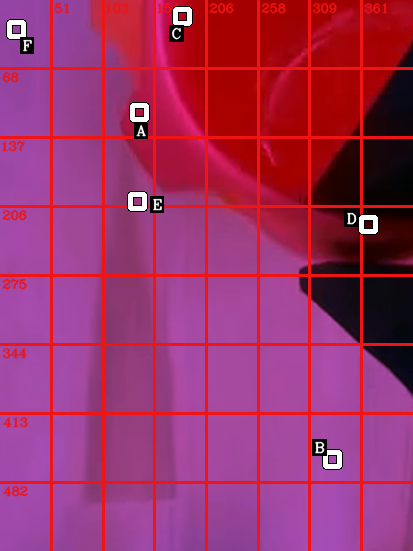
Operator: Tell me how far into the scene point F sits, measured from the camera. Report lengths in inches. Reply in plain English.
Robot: From the viewpoint of this photo, point F is 6.7 inches away.
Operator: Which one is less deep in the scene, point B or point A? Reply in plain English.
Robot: Of point B and point A, the camera is closer to point A.
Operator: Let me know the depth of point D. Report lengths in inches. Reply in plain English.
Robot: From where the picture was taken, point D is about 3.6 inches away.
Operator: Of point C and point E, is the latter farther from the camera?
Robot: Yes.
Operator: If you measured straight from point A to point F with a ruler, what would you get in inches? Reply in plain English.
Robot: From point A to point F it is 1.6 inches.
